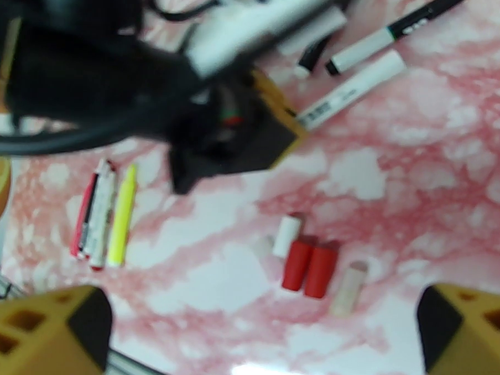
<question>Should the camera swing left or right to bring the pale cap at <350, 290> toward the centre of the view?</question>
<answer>Right.</answer>
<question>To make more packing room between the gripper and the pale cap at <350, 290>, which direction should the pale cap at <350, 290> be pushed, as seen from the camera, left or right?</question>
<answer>Right.</answer>
